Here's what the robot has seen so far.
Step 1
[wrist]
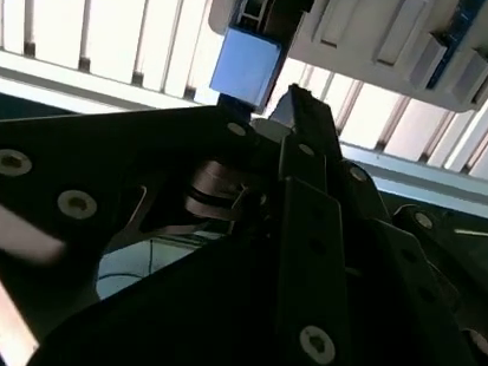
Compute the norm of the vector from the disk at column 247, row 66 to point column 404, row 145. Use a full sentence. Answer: distance from the disk at column 247, row 66 to point column 404, row 145 is roughly 238 millimetres
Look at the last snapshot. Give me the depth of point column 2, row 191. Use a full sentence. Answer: The distance from the camera to point column 2, row 191 is 75 millimetres.
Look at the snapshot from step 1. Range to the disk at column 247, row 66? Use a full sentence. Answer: The range from the camera to the disk at column 247, row 66 is 174 millimetres.
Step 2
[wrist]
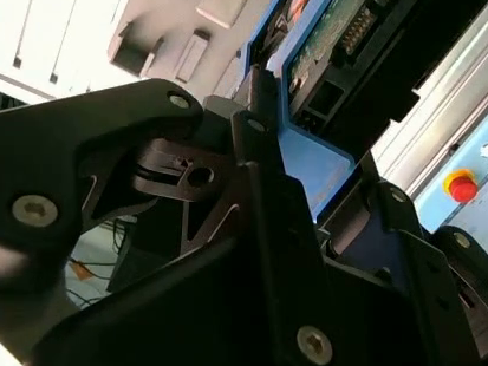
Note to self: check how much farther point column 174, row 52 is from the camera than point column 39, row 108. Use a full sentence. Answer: The difference in camera distance, point column 174, row 52 minus point column 39, row 108, is 391 millimetres.
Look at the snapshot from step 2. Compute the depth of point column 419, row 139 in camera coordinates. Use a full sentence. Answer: Seen from the camera, point column 419, row 139 lies at a depth of 537 millimetres.
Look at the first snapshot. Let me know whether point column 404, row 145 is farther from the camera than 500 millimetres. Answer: No
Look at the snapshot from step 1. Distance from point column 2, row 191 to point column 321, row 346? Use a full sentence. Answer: From point column 321, row 346 to point column 2, row 191 it is 54 millimetres.
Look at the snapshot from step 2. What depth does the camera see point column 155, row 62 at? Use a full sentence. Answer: Looking through the camera, point column 155, row 62 is about 489 millimetres away.
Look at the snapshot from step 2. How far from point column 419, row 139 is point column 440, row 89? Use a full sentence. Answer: Point column 440, row 89 and point column 419, row 139 are 67 millimetres apart.
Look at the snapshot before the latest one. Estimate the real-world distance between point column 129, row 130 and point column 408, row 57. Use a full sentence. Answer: Point column 129, row 130 and point column 408, row 57 sit about 267 millimetres from each other.
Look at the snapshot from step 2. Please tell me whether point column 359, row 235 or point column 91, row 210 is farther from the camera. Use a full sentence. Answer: When point column 359, row 235 and point column 91, row 210 are compared by camera distance, the farther is point column 359, row 235.
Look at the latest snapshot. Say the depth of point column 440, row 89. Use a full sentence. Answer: The range from the camera to point column 440, row 89 is 497 millimetres.
